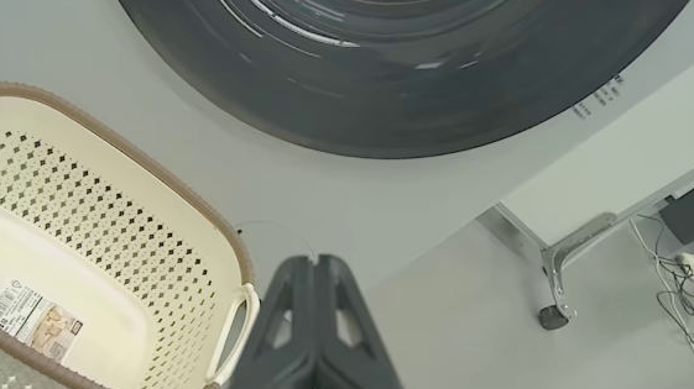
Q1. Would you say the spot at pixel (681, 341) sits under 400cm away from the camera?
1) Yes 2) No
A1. 1

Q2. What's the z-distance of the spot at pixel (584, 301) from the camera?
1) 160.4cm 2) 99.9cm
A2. 1

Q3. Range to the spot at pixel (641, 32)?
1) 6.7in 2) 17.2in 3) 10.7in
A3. 2

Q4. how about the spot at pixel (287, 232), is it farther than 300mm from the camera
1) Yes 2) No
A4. 1

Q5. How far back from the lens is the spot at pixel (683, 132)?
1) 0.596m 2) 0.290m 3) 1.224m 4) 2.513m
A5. 3

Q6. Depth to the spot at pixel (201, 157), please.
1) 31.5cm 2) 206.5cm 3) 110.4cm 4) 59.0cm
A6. 4

